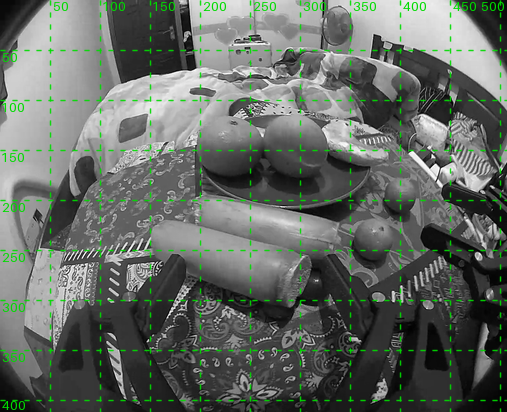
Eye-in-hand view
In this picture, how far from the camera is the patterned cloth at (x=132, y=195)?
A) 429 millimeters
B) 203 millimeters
B) 203 millimeters
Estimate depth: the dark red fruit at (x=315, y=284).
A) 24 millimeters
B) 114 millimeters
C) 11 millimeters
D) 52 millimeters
B) 114 millimeters
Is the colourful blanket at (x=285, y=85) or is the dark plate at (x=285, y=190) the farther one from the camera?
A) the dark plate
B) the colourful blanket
B) the colourful blanket
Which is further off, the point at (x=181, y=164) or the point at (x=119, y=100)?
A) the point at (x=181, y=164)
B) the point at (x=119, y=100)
B) the point at (x=119, y=100)
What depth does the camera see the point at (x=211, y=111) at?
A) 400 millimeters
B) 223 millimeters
A) 400 millimeters
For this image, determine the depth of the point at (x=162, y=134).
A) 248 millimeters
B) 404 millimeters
B) 404 millimeters
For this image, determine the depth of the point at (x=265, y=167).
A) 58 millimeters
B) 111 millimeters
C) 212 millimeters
C) 212 millimeters
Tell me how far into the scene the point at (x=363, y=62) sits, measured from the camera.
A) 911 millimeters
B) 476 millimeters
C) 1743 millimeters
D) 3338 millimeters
B) 476 millimeters
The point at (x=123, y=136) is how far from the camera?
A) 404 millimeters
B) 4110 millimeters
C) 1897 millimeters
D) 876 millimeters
A) 404 millimeters
